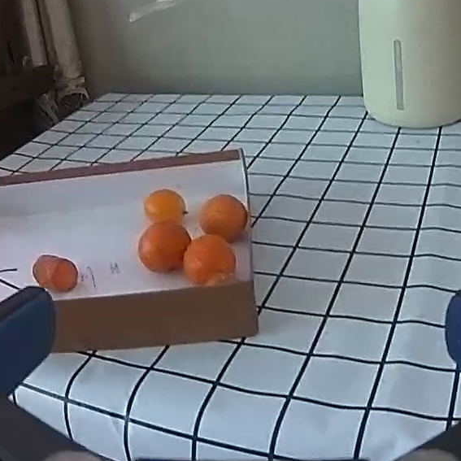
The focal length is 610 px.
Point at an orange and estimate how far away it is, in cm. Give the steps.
Location: (223, 216)
Opposite edges: (201, 208), (247, 224)
Size in the image = sqrt((247 - 201)**2 + (224 - 208)**2) = 49 px
True size ~ 4.0 cm
Depth = focal length * true size / size in the image = 610 * 4.0 / 49 = 49.8 cm
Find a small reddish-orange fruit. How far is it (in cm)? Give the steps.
Location: (210, 260)
Opposite edges: (182, 264), (234, 254)
Size in the image = sqrt((234 - 182)**2 + (264 - 254)**2) = 53 px
True size ~ 3.9 cm
Depth = focal length * true size / size in the image = 610 * 3.9 / 53 = 44.9 cm
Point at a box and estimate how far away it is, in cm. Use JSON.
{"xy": [84, 216], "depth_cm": 57.4}
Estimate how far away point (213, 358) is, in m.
0.379
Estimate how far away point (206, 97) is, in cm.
88.1
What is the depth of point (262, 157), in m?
0.668
